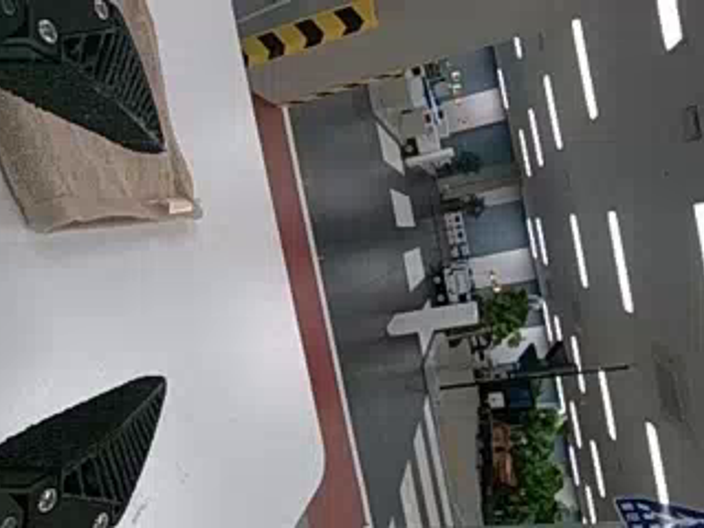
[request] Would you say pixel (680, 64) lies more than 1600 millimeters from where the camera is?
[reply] Yes.
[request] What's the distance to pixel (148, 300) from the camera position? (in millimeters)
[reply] Approximately 352 millimeters.
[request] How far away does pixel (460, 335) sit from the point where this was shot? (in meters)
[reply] Approximately 7.676 meters.
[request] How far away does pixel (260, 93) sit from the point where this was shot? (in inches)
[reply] Approximately 105.4 inches.
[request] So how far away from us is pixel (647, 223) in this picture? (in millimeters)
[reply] Approximately 4652 millimeters.
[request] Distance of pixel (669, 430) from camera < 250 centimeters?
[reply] No.
